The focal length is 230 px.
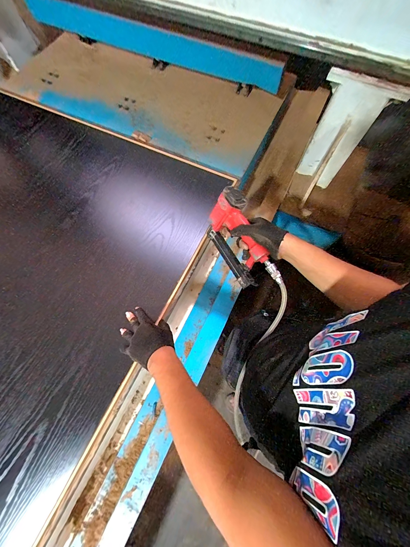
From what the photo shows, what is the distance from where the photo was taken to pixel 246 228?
524 mm

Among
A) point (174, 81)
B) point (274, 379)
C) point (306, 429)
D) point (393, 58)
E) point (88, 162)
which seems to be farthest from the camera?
point (174, 81)

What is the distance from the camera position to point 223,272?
868mm

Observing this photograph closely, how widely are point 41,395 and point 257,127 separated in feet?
4.061

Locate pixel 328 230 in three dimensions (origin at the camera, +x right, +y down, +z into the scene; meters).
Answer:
(0.533, -0.186, 0.982)

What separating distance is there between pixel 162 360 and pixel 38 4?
149.8 cm

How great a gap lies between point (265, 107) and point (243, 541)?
3.967ft

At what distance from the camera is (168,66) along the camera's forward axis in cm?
97.5

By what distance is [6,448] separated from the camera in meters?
0.531

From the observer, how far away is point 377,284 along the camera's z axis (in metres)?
0.437

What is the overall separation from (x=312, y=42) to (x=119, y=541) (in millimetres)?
1346

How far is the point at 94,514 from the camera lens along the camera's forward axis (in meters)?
0.626

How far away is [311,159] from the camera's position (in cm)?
89.8

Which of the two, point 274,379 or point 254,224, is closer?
point 274,379

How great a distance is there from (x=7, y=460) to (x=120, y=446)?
0.886 feet

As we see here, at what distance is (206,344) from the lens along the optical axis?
741 mm

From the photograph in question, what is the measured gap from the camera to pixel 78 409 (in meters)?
0.564

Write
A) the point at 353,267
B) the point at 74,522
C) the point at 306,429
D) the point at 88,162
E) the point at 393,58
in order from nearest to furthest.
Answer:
the point at 306,429 < the point at 353,267 < the point at 393,58 < the point at 74,522 < the point at 88,162

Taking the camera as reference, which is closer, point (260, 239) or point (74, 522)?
point (260, 239)

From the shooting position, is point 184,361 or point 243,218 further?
point 184,361

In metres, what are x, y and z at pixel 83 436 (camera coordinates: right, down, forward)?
(-0.290, 0.388, 0.539)

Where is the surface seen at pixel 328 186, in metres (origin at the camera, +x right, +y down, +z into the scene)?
(0.519, -0.365, 0.952)

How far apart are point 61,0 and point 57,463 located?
1561mm
